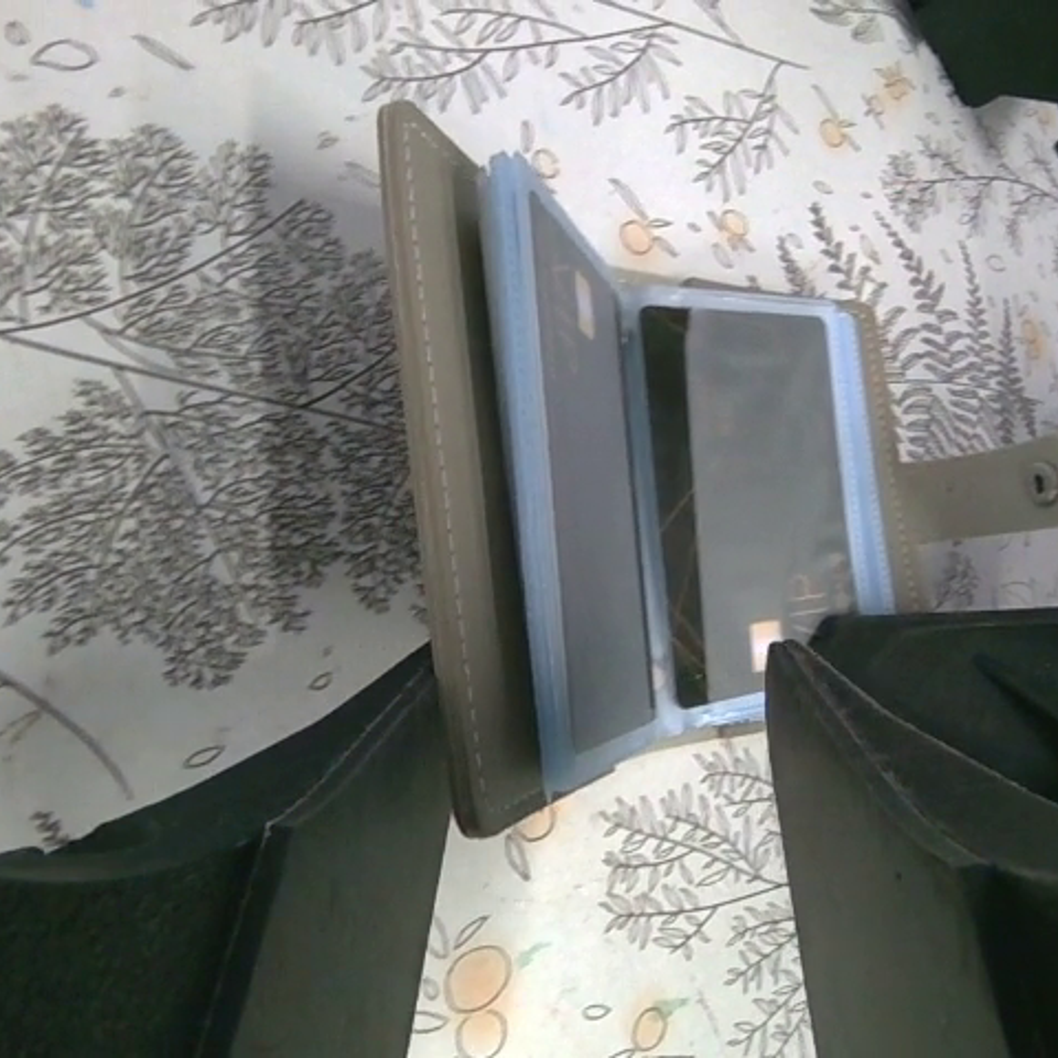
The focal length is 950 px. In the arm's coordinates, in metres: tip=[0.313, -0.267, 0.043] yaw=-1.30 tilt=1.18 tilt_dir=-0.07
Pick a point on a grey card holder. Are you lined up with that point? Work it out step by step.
Grey card holder: pixel (430, 175)
Where the gripper would land if lowered vertically: (602, 659)
Gap right in the picture ≈ -0.037 m
Gap up in the picture ≈ 0.067 m
Picture right, in the arm's axes = (cos(yaw), sin(yaw)) = (cos(-1.30), sin(-1.30)) = (0.267, -0.964)
Picture up, in the arm's axes = (-sin(yaw), cos(yaw)) = (0.964, 0.267)
Move = gap right × picture right + gap up × picture up = -0.037 × (0.267, -0.964) + 0.067 × (0.964, 0.267) = (0.055, 0.054) m
Goal = tip + move = (0.313, -0.267) + (0.055, 0.054) = (0.368, -0.213) m
Length of the move = √(0.055² + 0.054²) = 0.077 m
Lined up (within 0.02 m)? 0.077 ≥ 0.02, so no
